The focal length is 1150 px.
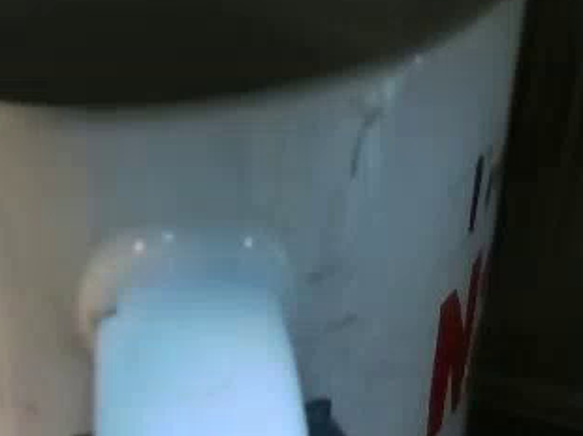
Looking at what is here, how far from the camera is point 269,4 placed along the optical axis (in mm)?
164

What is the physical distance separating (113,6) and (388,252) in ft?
0.236

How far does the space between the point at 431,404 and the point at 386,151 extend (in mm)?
48

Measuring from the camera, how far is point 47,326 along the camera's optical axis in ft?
0.365

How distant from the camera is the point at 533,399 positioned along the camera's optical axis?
192 mm

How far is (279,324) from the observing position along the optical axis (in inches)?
3.85

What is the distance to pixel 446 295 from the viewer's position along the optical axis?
13.2 centimetres

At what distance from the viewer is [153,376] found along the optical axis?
0.089 metres

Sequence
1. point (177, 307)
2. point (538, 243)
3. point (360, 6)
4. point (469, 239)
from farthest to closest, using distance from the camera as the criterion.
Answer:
point (538, 243) > point (360, 6) > point (469, 239) > point (177, 307)

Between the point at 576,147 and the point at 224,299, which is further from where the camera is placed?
the point at 576,147

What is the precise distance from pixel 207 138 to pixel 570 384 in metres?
0.110

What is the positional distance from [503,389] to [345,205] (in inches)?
3.73

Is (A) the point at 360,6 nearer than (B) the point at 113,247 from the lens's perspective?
No

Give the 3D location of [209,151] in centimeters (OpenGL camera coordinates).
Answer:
(-0.7, 0.6, -9.9)

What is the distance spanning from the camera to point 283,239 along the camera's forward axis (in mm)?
109

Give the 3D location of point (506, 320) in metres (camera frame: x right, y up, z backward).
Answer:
(0.034, -0.016, -0.187)

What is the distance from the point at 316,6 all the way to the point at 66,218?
2.70 inches

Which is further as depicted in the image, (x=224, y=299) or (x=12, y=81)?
(x=12, y=81)

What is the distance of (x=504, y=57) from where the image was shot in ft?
0.395

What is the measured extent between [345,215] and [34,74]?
0.076m

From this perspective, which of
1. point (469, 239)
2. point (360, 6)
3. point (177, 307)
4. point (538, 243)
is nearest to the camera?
point (177, 307)

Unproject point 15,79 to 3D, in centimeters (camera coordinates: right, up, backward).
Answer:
(-4.0, 2.0, -16.6)

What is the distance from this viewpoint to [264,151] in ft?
0.331
